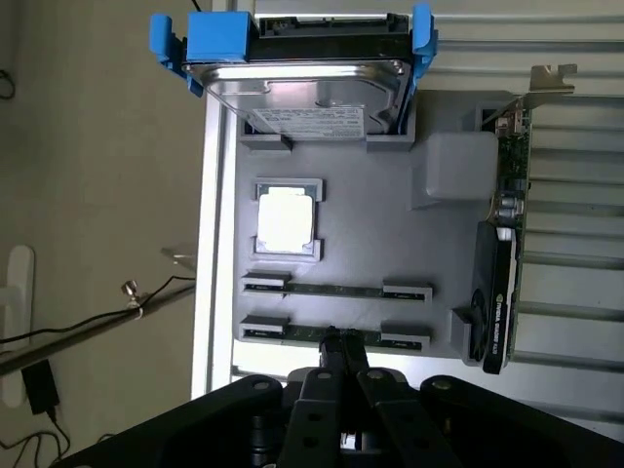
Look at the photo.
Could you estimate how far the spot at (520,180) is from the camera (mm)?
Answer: 215 mm
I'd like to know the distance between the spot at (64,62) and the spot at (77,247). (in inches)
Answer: 24.2 in
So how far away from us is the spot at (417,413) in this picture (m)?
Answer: 0.087 m
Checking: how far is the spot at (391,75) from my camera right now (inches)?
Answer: 6.4 in
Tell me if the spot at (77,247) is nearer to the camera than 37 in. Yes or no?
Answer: no
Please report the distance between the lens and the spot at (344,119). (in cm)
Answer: 22.8 cm
